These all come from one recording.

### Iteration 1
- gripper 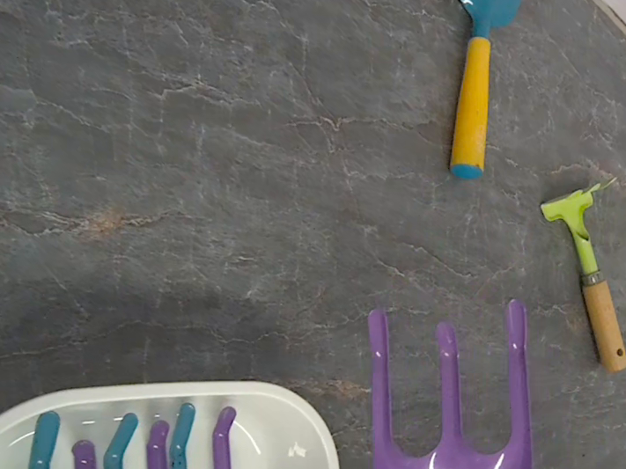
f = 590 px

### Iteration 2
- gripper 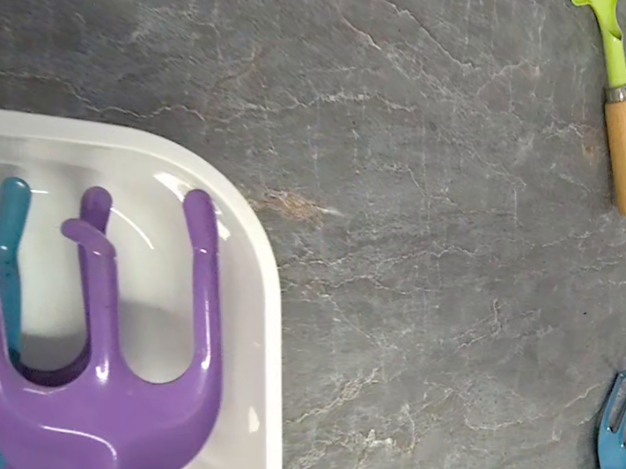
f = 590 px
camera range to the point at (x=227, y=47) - 0.264 m
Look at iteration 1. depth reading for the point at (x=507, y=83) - 0.491 m
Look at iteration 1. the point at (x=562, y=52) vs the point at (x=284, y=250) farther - the point at (x=562, y=52)
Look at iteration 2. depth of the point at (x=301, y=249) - 0.285 m
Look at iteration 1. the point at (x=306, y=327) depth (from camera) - 0.376 m
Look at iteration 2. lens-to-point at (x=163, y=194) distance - 0.214 m
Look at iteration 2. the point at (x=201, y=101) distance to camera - 0.259 m
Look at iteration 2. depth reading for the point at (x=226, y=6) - 0.262 m
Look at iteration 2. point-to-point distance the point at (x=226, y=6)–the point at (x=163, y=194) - 0.088 m
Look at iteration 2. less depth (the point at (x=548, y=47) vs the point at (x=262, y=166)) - the point at (x=262, y=166)
